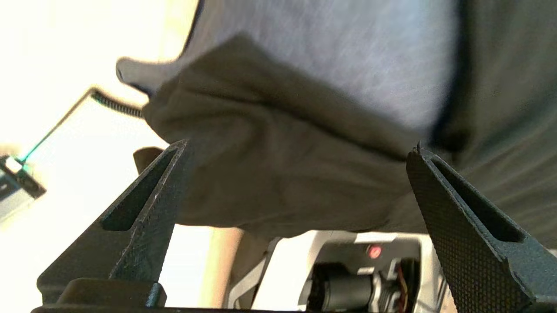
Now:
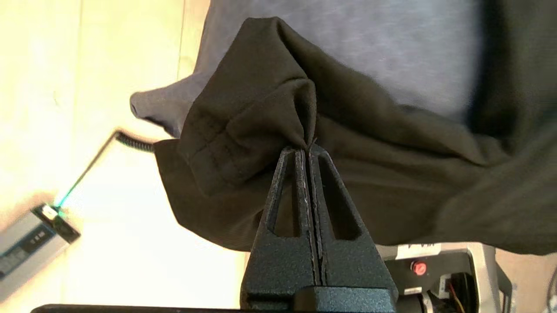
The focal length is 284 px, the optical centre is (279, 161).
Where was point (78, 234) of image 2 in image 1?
[44, 191]
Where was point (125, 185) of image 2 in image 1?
[97, 146]
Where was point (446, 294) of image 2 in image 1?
[394, 275]
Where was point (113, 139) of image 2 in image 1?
[88, 96]
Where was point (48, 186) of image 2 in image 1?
[14, 139]
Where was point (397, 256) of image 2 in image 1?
[355, 240]
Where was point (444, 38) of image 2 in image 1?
[424, 62]
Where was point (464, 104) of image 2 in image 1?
[433, 120]
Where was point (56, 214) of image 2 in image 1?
[21, 167]
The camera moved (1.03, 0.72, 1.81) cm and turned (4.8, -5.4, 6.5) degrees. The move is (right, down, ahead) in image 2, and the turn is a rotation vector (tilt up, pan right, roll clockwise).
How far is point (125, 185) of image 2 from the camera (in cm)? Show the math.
In image 1: (97, 146)
Lens distortion: small
Without the rotation = (97, 146) rotated by (-4.8, 5.4, -6.5) degrees = (133, 188)
Shift in x = 133 - 125 = 8 px, too small to triangulate
Depth by eye ≈ 69.3 cm
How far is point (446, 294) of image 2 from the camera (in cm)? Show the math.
In image 1: (394, 275)
Lens distortion: small
Without the rotation = (394, 275) rotated by (-4.8, 5.4, -6.5) degrees = (446, 293)
Shift in y = 293 - 294 = -1 px, too small to triangulate
Depth by eye ≈ 67.7 cm
